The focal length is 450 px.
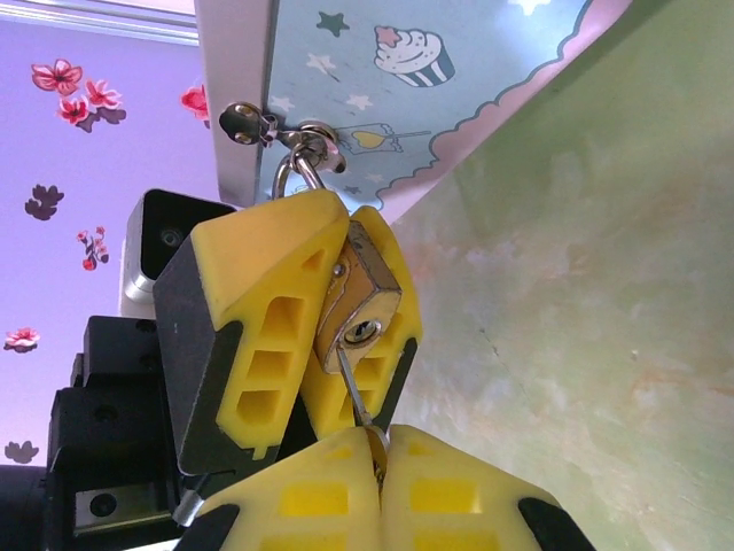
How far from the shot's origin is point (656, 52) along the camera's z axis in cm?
10.3

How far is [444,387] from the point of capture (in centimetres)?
21.2

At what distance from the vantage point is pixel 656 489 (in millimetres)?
102

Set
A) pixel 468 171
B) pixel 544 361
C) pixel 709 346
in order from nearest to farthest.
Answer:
pixel 709 346 < pixel 544 361 < pixel 468 171

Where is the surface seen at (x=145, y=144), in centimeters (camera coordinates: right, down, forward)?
(-36.7, -21.5, 72.2)

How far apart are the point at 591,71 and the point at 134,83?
2.599 feet

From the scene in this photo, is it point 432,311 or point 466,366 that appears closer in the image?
point 466,366

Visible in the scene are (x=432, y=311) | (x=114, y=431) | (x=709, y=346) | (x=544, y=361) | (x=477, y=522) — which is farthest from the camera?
(x=432, y=311)

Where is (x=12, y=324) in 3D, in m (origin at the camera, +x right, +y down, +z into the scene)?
(-0.532, 0.071, 0.656)

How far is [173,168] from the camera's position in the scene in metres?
0.732

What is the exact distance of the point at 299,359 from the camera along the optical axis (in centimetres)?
10.9

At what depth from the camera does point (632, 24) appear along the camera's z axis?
11.0cm

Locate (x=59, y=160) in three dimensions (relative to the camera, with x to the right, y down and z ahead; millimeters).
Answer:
(-484, -181, 687)

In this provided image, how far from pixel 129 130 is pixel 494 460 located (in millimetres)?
765

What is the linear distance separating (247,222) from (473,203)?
109mm

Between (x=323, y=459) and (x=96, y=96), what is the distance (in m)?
0.829

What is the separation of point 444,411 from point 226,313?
146 millimetres

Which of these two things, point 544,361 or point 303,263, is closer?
point 303,263

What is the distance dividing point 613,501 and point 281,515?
0.313 feet

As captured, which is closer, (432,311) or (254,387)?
(254,387)

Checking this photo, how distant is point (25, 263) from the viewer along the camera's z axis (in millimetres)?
667

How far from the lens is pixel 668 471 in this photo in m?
0.099

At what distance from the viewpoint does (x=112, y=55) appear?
2.355ft
